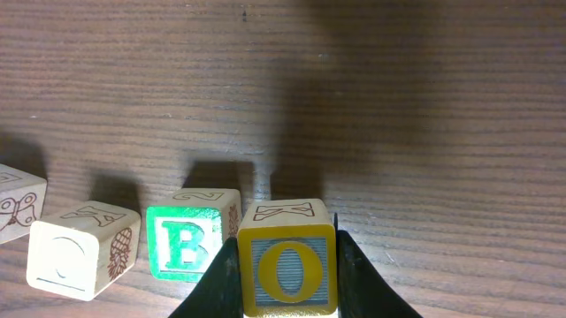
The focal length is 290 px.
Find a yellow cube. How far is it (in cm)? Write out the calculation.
Location: (286, 233)
Edge pixels: (239, 259), (336, 256)
Span in pixels = √((336 - 239)² + (259 - 256)²) = 97 px
Real span ≈ 2.9 cm
Depth = focal length × real span / span in pixels = 290 × 2.9 / 97 = 8.7 cm
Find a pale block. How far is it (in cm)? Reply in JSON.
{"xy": [83, 238], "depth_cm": 11.5}
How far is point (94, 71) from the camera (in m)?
0.137
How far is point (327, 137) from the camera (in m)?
0.128
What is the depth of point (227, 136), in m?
0.133
